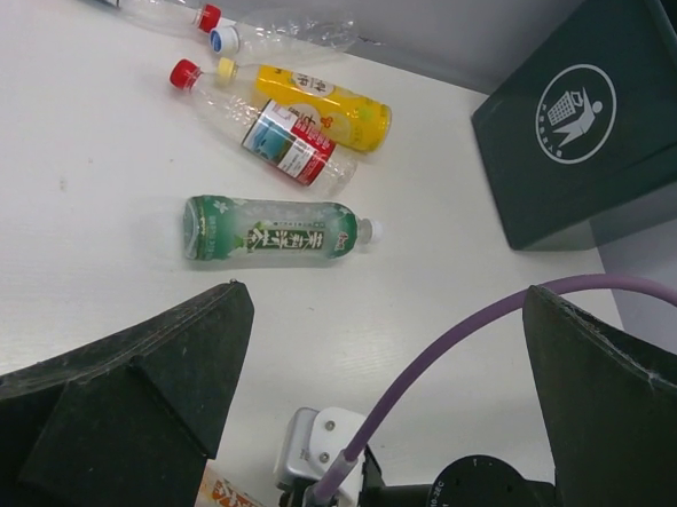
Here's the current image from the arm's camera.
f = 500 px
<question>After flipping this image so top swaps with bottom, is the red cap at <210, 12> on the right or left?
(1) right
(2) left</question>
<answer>2</answer>
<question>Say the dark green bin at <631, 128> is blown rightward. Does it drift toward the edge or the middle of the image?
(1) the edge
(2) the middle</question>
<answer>1</answer>
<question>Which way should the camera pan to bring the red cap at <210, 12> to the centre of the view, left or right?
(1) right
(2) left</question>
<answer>2</answer>
